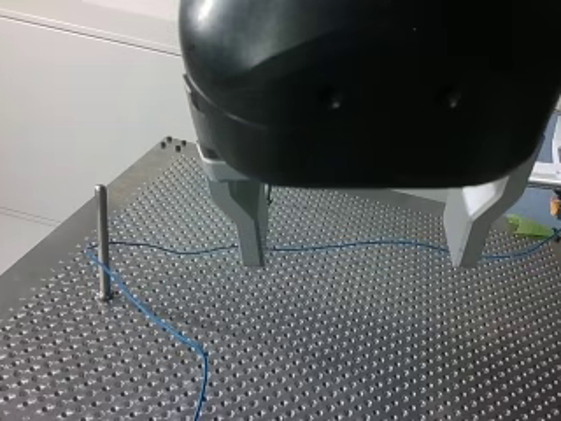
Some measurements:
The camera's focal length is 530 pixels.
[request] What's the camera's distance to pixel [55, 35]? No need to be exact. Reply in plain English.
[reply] About 156 centimetres from the camera.
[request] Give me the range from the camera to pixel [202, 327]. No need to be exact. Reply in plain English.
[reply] About 65 centimetres from the camera.
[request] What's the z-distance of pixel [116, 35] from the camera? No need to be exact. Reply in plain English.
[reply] Close to 152 centimetres.
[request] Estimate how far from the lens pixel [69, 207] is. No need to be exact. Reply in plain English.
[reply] 186 centimetres from the camera.
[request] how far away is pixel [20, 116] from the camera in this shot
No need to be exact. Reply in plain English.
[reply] Somewhere near 172 centimetres.
